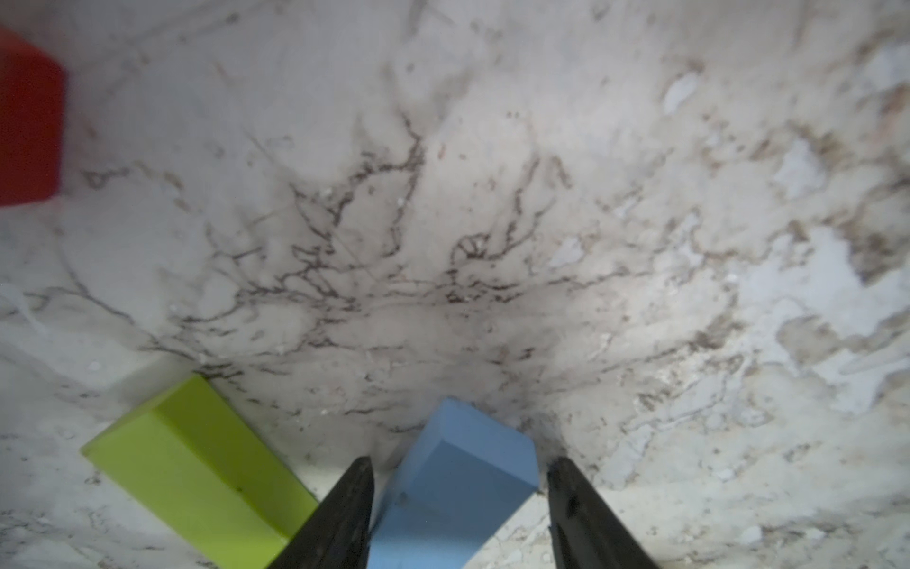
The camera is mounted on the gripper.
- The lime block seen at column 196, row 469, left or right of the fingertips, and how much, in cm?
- left: 7.0 cm
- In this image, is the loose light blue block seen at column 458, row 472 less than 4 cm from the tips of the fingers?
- yes
